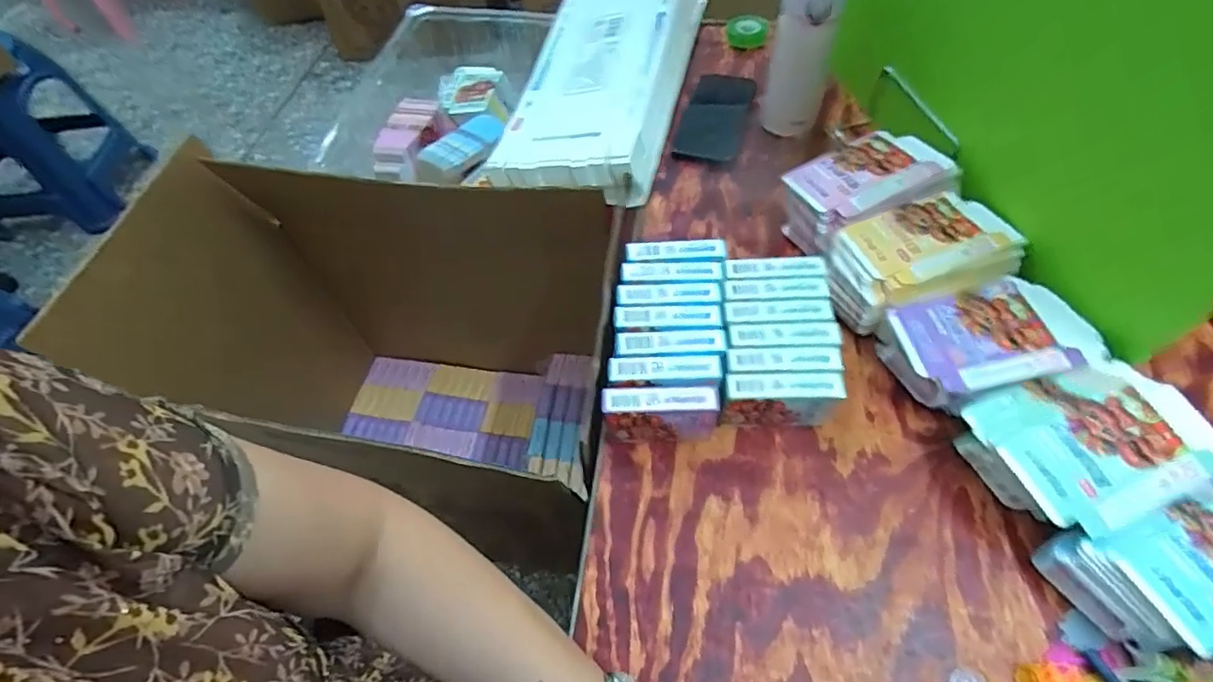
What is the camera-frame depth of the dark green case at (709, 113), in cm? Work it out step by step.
Edges: (725, 75), (701, 161)
Physical size across the line of sight: about 11.2 cm
Size in pixels = sqrt((725 - 701)^2 + (161 - 75)^2) = 89 px
Focal length: about 590 px
Distance from the camera = focal length * physical size / size in pixels = 590 * 11.2 / 89 = 74.2 cm
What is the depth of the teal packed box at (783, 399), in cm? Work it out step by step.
Edges: (724, 397), (846, 397)
Physical size across the line of sight: about 10.2 cm
Size in pixels = 846 - 724 = 122 px
Distance from the camera = focal length * physical size / size in pixels = 590 * 10.2 / 122 = 49.3 cm
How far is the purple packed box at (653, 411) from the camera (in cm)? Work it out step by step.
Edges: (602, 415), (719, 412)
Physical size across the line of sight: about 9.8 cm
Size in pixels = sqrt((719 - 602)^2 + (415 - 412)^2) = 117 px
Distance from the camera = focal length * physical size / size in pixels = 590 * 9.8 / 117 = 49.4 cm
